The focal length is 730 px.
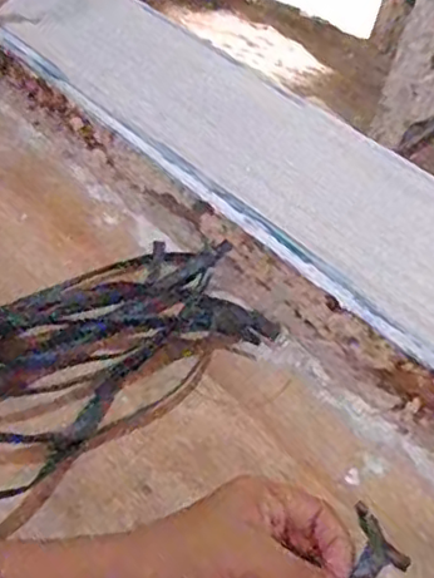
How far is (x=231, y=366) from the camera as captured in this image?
1.807 ft

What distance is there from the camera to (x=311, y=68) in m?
2.692

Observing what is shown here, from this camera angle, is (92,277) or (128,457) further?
(92,277)

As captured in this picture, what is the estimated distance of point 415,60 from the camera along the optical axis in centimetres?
148.3

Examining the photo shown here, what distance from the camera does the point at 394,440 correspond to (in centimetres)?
53.9

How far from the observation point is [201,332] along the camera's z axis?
0.561 meters

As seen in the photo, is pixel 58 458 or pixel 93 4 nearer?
pixel 58 458

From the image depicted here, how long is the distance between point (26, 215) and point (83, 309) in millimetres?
134

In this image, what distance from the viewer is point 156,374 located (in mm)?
534

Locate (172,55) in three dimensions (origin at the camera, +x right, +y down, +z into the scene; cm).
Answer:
(-4.9, -25.3, 76.4)

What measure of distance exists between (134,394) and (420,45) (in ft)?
3.900

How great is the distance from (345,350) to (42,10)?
1.573 feet

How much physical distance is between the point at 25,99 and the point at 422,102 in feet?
3.333

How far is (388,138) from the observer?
1652 millimetres

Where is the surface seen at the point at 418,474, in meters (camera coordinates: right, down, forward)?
(0.132, 0.122, 0.525)

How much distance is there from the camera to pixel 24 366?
504 millimetres

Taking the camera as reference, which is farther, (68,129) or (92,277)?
(68,129)

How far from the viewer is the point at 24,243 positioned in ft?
1.976

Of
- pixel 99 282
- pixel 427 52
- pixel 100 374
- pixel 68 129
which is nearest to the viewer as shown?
pixel 100 374

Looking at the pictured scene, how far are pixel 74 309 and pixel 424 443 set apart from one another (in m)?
0.266

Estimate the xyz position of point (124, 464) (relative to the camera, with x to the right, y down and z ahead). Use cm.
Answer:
(-6.2, 11.3, 48.2)

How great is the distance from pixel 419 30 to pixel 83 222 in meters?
1.069

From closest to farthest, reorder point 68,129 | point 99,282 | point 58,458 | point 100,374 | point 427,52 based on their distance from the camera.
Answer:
point 58,458 → point 100,374 → point 99,282 → point 68,129 → point 427,52
